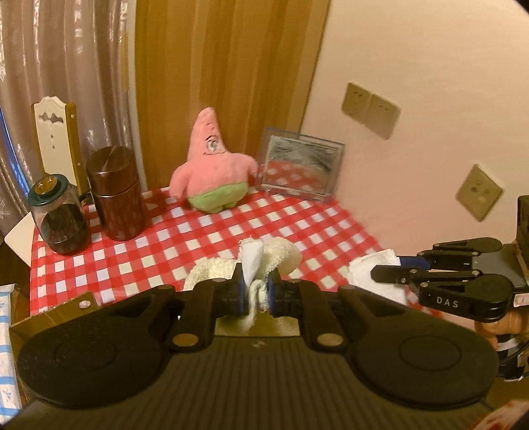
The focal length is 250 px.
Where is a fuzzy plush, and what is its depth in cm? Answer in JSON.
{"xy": [214, 176], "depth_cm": 54.3}
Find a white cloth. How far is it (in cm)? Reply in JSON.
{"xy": [359, 275], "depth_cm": 23.9}
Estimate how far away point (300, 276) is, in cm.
51.1
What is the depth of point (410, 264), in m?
0.21
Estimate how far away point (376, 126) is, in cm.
53.5
